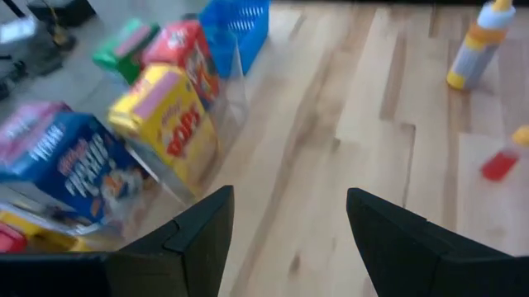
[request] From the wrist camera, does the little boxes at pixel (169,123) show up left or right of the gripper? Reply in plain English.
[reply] To center on the little boxes at pixel (169,123), the arm must translate left.
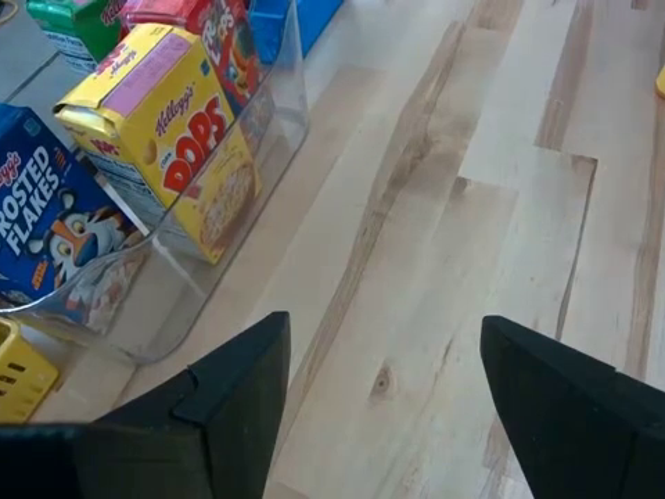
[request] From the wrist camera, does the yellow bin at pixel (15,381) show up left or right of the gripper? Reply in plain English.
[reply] To center on the yellow bin at pixel (15,381), the arm must translate left.
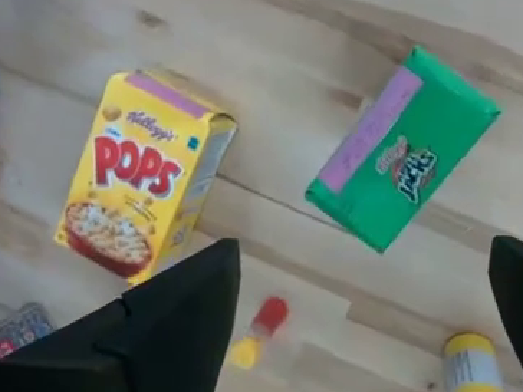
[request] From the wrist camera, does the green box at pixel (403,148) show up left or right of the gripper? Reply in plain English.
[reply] To center on the green box at pixel (403,148), the arm must translate right.
